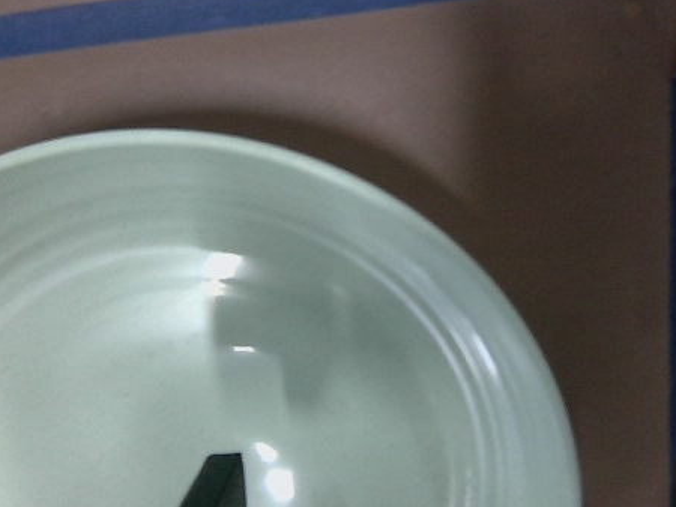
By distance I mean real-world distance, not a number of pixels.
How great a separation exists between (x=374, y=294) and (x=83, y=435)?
0.088 metres

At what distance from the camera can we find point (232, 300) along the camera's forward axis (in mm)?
183

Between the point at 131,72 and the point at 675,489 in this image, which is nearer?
the point at 675,489

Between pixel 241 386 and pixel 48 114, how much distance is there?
0.273 ft

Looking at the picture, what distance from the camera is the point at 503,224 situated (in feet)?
0.586

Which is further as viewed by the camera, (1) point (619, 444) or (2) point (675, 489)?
(1) point (619, 444)

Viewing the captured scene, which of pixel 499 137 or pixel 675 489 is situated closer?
pixel 675 489

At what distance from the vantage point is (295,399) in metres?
0.189

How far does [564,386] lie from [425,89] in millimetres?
89

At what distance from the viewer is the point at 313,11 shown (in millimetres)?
167

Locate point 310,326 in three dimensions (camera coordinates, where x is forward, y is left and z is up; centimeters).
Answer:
(18.3, 0.7, -1.9)

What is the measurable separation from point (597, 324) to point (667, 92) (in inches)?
2.47

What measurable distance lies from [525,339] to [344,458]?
6.2 centimetres

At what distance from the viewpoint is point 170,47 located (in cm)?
17.1

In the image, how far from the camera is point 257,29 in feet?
0.555

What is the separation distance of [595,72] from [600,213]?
0.036m

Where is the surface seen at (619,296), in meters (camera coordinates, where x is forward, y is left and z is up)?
(0.182, -0.075, -0.011)

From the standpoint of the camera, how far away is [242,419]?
0.628ft

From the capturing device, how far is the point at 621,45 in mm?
165

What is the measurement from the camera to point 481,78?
0.169m

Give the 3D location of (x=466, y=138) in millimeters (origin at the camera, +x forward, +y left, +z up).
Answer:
(173, -32, 29)

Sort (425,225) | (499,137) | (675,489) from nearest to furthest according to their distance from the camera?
(675,489), (425,225), (499,137)

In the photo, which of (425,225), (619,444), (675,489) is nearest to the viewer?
(675,489)
